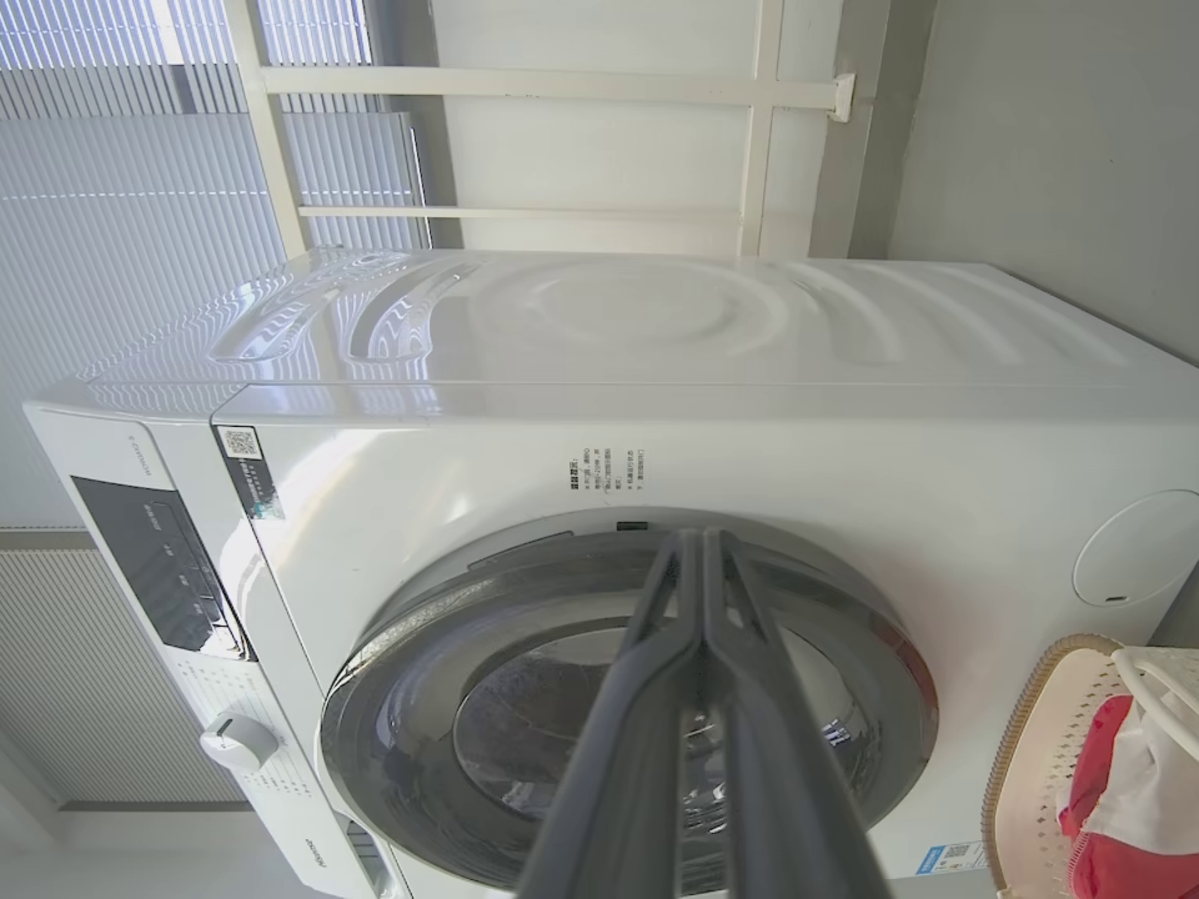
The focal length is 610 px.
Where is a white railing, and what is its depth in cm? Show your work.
Pixel: (758, 91)
Opposite edges: (252, 128), (771, 128)
Size in the image = 771 − 252 = 519 px
True size ≈ 76.9 cm
Distance from the camera = focal length × true size / size in the image = 610 × 76.9 / 519 = 90.4 cm
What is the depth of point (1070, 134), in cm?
58.5
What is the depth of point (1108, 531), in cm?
40.6
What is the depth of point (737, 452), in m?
0.35
